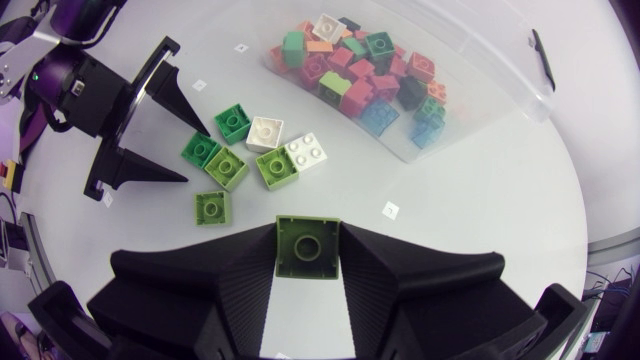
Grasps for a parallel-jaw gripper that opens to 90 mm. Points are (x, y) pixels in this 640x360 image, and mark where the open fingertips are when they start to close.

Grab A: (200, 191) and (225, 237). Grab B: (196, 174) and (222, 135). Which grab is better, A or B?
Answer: A

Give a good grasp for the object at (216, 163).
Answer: [[186, 175], [196, 103]]

